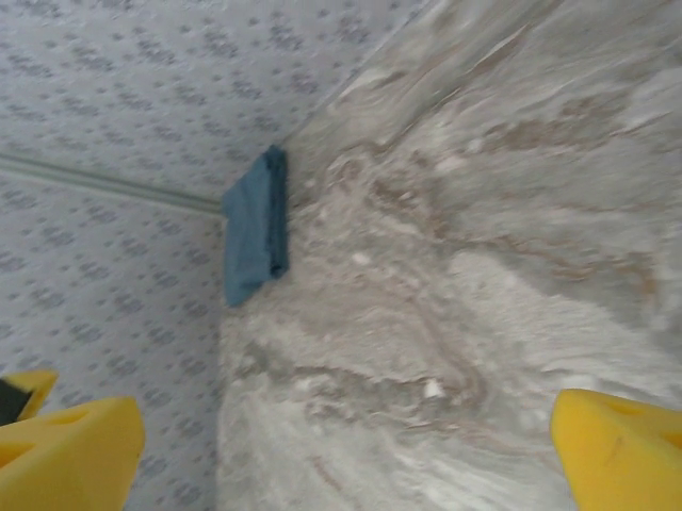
Query: Using depth, how far is the point at x=77, y=305 from the point at x=427, y=404?
a) 0.659 m
b) 0.309 m
c) 0.145 m
Result: a
Query: What's the distance to the point at x=143, y=227 from the camera position?
a) 0.395 m
b) 0.852 m
c) 0.183 m
Result: b
Query: Camera distance of the point at x=606, y=126?
a) 0.301 m
b) 0.153 m
c) 0.078 m
Result: a
Query: What is the distance between the camera and the point at x=77, y=305?
a) 0.337 m
b) 0.740 m
c) 0.153 m
d) 0.070 m
Result: b
Query: Using depth, how far is the point at x=530, y=176 from the point at x=58, y=190?
a) 0.576 m
b) 0.814 m
c) 0.407 m
d) 0.288 m
Result: b
